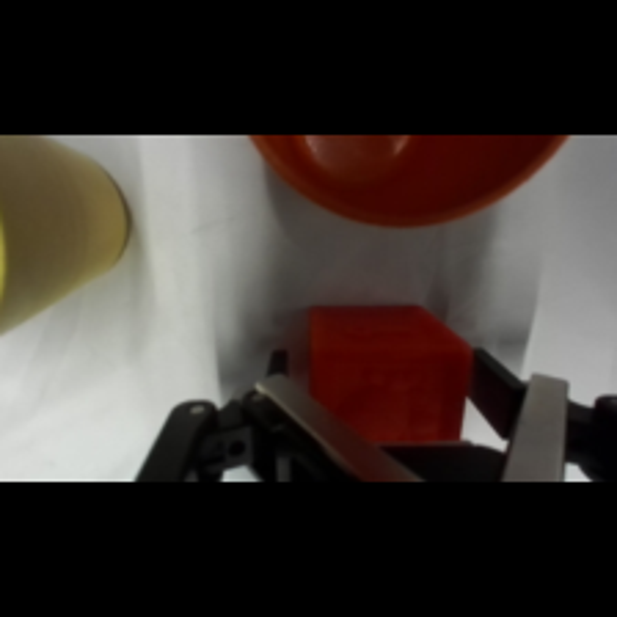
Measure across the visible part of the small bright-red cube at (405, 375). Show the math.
Real size: about 5.7 cm
Endpoints: (312, 375), (469, 375)
Apparent size = 469 - 312 = 157 px
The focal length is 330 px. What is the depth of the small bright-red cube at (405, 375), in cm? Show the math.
Depth = focal length * real size / apparent size = 330 * 5.7 / 157 = 12.0 cm
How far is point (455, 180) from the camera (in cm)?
9.8
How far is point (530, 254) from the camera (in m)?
0.156
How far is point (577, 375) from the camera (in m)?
0.174
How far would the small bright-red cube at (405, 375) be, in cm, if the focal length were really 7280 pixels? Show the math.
Depth = focal length * real size / apparent size = 7280 * 5.7 / 157 = 264.3 cm
